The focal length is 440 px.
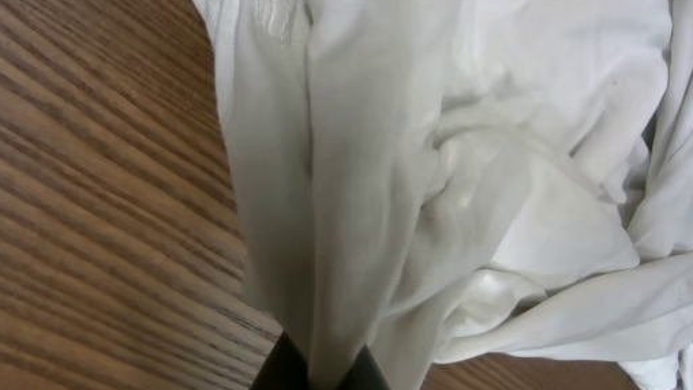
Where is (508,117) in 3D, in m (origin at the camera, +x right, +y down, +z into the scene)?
(0.066, -0.032, 0.185)

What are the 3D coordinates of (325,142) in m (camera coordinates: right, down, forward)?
(-0.007, -0.017, 0.144)

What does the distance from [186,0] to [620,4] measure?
0.171 metres

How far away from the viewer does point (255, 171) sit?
140 mm

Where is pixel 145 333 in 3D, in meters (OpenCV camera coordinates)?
(-0.077, 0.053, 0.166)

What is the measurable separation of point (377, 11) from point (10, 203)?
0.413ft

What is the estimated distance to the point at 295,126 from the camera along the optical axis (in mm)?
141

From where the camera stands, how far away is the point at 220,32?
124mm

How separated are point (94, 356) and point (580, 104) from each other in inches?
8.82

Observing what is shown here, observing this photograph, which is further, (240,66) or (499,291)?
(499,291)

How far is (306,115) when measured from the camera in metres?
0.143

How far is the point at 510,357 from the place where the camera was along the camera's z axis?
11.16 inches

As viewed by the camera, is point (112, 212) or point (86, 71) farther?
point (112, 212)

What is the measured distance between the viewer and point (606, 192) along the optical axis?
0.745 ft

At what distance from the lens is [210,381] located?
191mm

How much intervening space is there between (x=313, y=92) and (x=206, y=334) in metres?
0.108

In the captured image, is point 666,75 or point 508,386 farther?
point 508,386

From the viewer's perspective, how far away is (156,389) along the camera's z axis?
18.1cm

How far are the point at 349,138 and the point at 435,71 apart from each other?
0.133 ft

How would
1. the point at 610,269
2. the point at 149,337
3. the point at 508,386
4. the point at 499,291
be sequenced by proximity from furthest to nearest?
the point at 508,386, the point at 610,269, the point at 499,291, the point at 149,337

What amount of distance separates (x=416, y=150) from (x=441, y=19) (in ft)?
0.149

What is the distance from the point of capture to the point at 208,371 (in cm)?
18.8

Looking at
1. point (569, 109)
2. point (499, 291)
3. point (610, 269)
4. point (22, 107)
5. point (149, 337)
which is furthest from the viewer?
point (610, 269)
